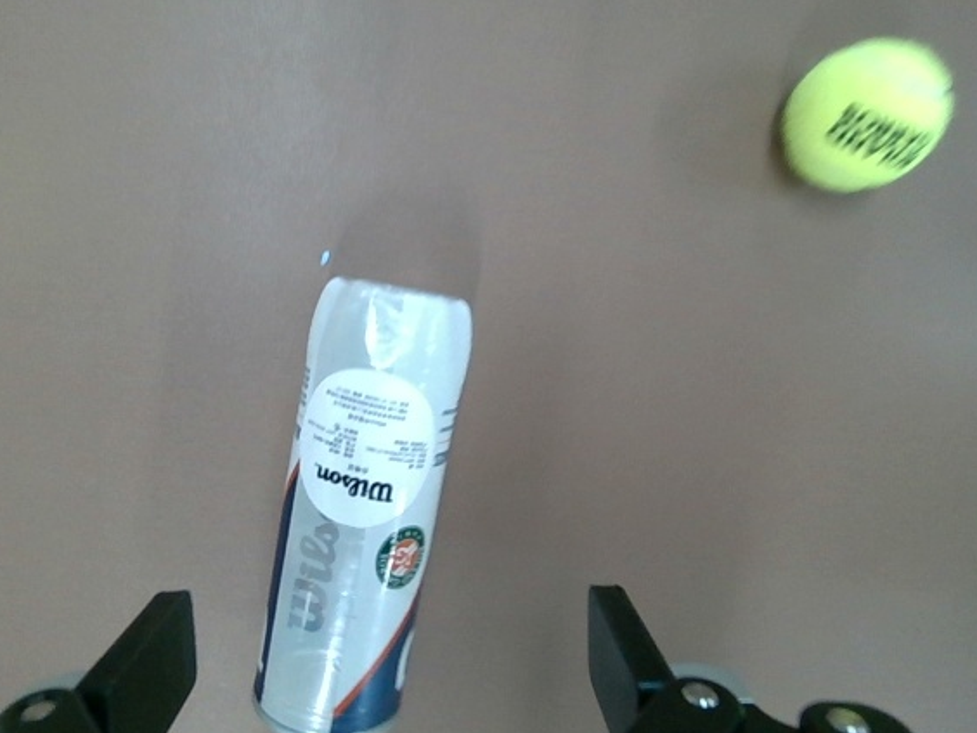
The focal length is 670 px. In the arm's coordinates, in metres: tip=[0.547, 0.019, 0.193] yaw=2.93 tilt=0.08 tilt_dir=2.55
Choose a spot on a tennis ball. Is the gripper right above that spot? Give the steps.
Tennis ball: pixel (868, 111)
Going straight down, the gripper lands at: (384, 452)
Error right in the picture ≈ 0.222 m
Error up in the picture ≈ 0.147 m
Picture right, in the arm's axes = (cos(yaw), sin(yaw)) = (cos(2.93), sin(2.93)) = (-0.978, 0.210)
Picture up, in the arm's axes = (-sin(yaw), cos(yaw)) = (-0.210, -0.978)
Move = error right · picture right + error up · picture up = 0.222 · (-0.978, 0.210) + 0.147 · (-0.210, -0.978) = (-0.248, -0.097) m
Target = tip + move = (0.547, 0.019) + (-0.248, -0.097) = (0.299, -0.078) m
Length of the move = √((-0.248)² + (-0.097)²) = 0.266 m
Lined up (within 0.02 m)? 0.266 ≥ 0.02, so no
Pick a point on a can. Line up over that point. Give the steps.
Can: pixel (387, 363)
Going straight down, the gripper lands at: (384, 452)
Error right in the picture ≈ 0.001 m
Error up in the picture ≈ 0.038 m
Picture right, in the arm's axes = (cos(yaw), sin(yaw)) = (cos(2.93), sin(2.93)) = (-0.978, 0.210)
Picture up, in the arm's axes = (-sin(yaw), cos(yaw)) = (-0.210, -0.978)
Move = error right · picture right + error up · picture up = 0.001 · (-0.978, 0.210) + 0.038 · (-0.210, -0.978) = (-0.009, -0.037) m
Target = tip + move = (0.547, 0.019) + (-0.009, -0.037) = (0.538, -0.018) m
Length of the move = √((-0.009)² + (-0.037)²) = 0.038 m
Lined up already (within 0.02 m)? 0.038 ≥ 0.02, so no
